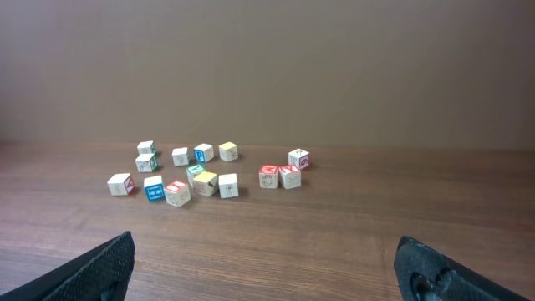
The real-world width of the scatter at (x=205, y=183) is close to 38 mm.
